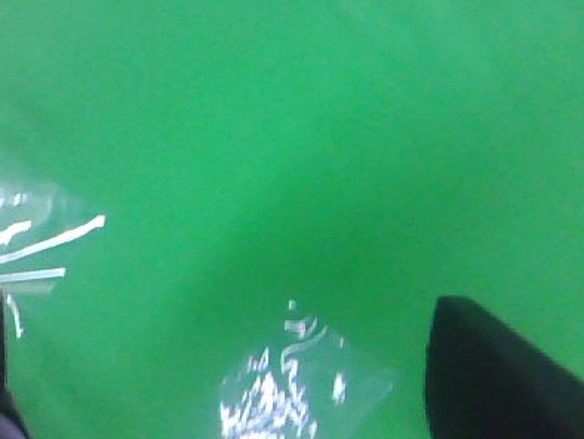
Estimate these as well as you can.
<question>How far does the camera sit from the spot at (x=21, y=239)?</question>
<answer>Looks like 31.1cm.</answer>
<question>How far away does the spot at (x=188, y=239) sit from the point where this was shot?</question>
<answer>32.3cm or so.</answer>
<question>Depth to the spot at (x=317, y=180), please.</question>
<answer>Maybe 33.0cm.</answer>
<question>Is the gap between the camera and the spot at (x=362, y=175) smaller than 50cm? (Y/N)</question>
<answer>Y</answer>
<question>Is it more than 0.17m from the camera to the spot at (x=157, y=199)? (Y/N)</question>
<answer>Y</answer>
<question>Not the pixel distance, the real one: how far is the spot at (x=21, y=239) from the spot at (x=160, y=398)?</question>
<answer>approx 9.1cm</answer>
